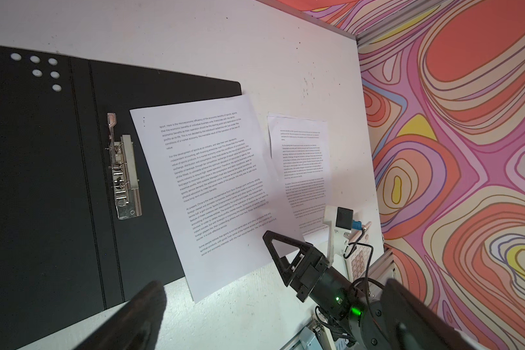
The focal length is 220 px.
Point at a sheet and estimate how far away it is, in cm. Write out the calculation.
Location: (221, 194)
Endpoints: (191, 102), (249, 272)
Size in the image = √((249 - 191)² + (272 - 102)²) = 180 px
Physical size ≈ 31.1 cm
Distance from the camera = focal length × physical size / size in the image = 220 × 31.1 / 180 = 38.0 cm
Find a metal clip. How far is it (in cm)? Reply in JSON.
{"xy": [126, 194], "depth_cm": 30.4}
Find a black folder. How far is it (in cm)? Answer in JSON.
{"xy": [52, 260], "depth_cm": 25.5}
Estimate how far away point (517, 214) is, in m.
0.557
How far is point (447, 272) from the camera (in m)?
0.691
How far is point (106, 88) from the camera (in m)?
0.298
